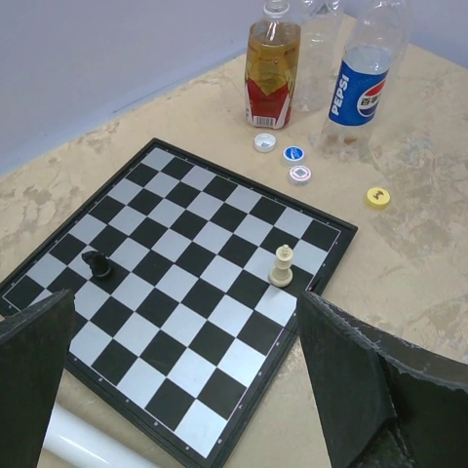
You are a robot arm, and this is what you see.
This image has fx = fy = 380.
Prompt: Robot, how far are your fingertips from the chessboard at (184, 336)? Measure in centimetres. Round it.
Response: 26

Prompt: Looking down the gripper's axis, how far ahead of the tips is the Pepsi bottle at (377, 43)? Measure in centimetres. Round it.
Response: 35

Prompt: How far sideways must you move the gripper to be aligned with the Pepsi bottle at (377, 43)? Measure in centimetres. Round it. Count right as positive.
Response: 20

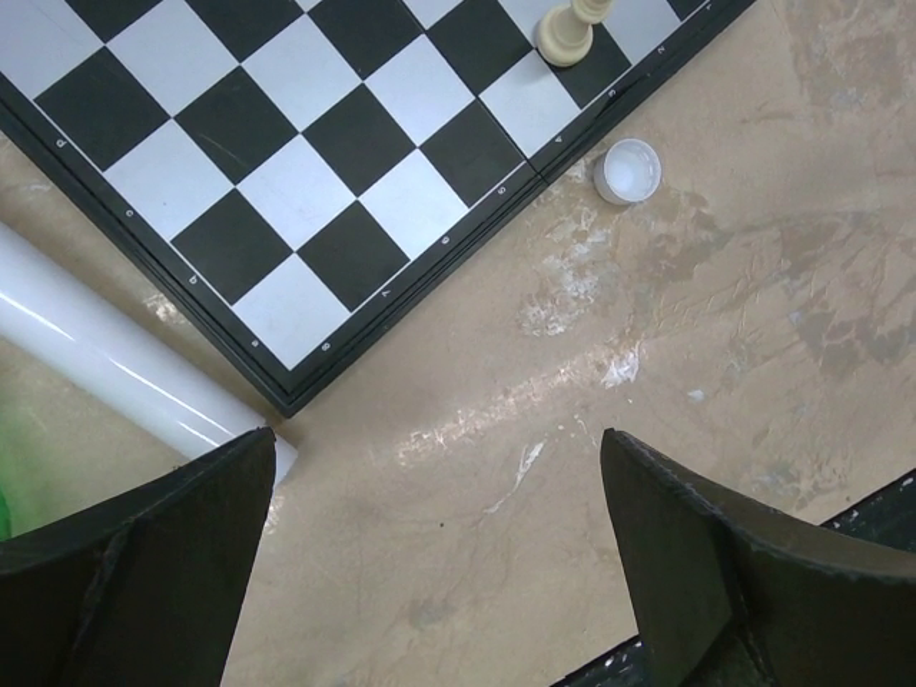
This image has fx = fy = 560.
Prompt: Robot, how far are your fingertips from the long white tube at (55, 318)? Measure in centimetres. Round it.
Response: 16

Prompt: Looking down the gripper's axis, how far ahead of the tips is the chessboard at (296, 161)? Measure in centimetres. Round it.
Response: 14

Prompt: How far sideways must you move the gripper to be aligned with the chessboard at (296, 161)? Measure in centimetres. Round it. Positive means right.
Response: -6

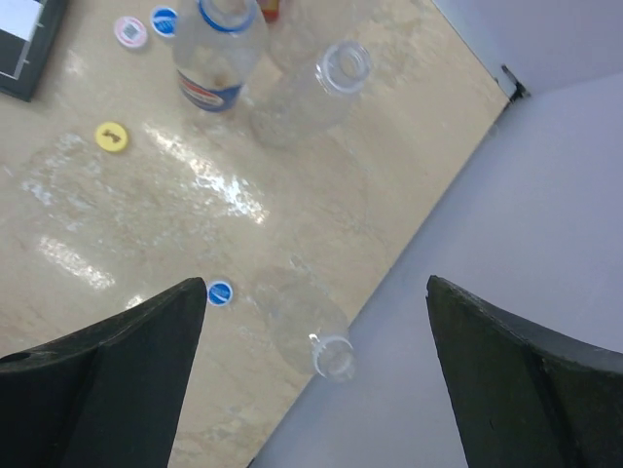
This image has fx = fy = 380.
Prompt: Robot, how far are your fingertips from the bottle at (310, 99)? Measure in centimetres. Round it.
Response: 19

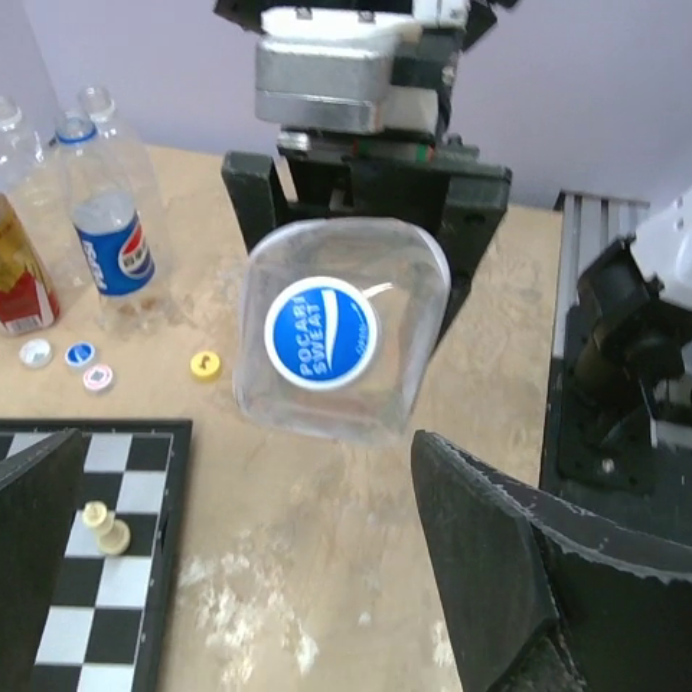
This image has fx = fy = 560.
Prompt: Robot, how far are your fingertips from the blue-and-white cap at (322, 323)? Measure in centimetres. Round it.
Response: 4

